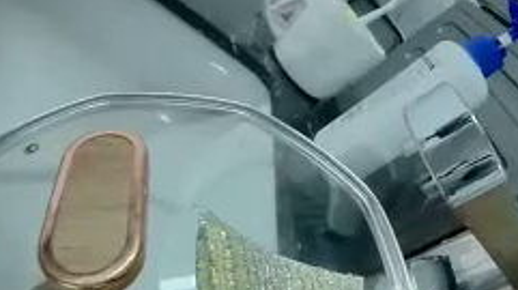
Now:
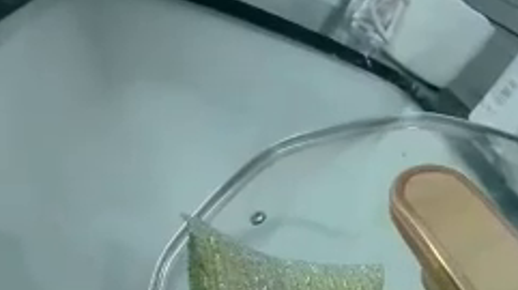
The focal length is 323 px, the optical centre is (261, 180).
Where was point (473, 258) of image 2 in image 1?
[83, 211]
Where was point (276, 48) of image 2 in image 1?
[145, 9]
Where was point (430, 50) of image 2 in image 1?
[308, 56]
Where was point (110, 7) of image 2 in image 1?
out of view
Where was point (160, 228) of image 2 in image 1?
out of view
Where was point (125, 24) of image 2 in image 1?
out of view
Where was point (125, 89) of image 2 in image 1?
out of view
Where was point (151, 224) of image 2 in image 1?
out of view
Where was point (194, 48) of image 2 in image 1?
out of view
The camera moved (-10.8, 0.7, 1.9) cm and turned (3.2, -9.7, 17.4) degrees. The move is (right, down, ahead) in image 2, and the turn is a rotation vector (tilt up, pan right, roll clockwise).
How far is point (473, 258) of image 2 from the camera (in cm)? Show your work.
In image 1: (83, 211)
Lens distortion: too large to triangulate
Depth by eye: about 9.4 cm
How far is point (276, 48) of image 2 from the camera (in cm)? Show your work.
In image 1: (145, 9)
Lens distortion: too large to triangulate
Depth by eye: about 26.3 cm
